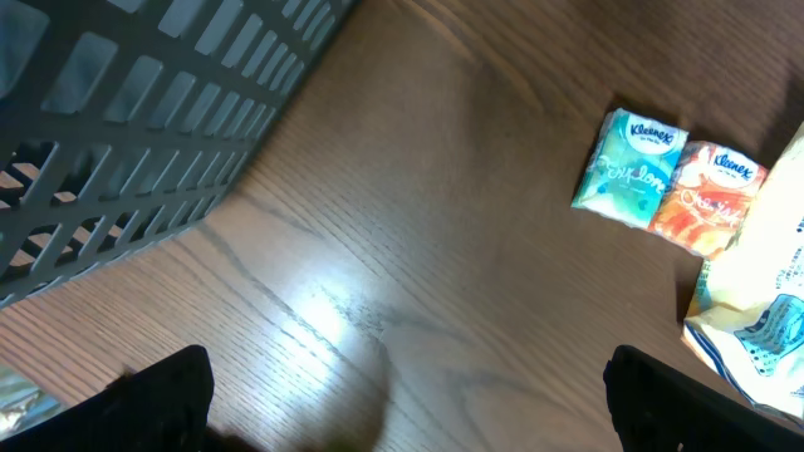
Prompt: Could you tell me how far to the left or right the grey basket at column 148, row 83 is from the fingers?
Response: 9.5 cm to the left.

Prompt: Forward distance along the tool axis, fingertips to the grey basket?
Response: Roughly 8.9 cm.

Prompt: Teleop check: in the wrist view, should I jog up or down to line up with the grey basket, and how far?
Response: 5.4 cm up.

